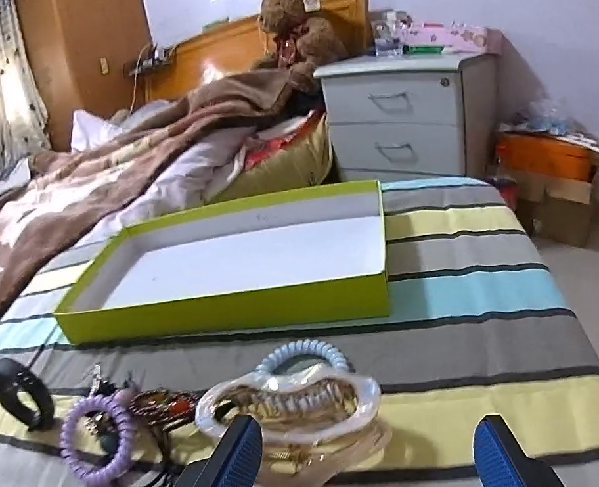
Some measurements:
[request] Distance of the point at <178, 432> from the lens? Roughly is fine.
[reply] Approx. 21 centimetres.
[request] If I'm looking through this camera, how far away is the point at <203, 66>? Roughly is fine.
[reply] Approx. 189 centimetres.
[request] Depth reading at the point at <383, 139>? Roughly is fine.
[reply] Approx. 106 centimetres.
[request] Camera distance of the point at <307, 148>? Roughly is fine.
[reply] Approx. 114 centimetres.
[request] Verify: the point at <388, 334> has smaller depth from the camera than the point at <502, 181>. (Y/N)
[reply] Y.
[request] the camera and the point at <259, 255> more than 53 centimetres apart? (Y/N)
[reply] N.
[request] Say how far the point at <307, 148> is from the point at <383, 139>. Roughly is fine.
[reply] Approx. 21 centimetres.
